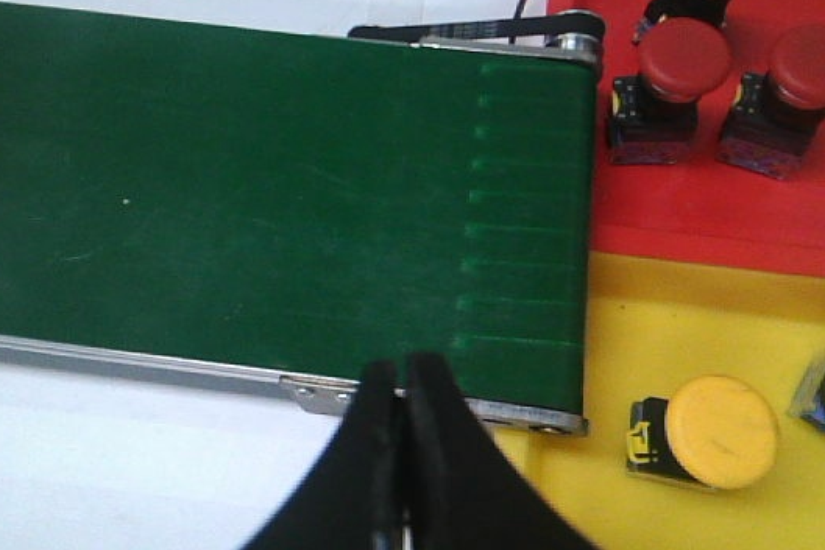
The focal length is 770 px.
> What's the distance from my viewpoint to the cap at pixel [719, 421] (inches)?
10.4 in
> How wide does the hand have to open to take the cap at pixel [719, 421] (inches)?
1.4 in
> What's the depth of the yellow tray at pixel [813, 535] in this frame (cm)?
31.7 cm
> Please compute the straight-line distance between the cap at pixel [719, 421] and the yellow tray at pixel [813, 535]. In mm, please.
101 mm
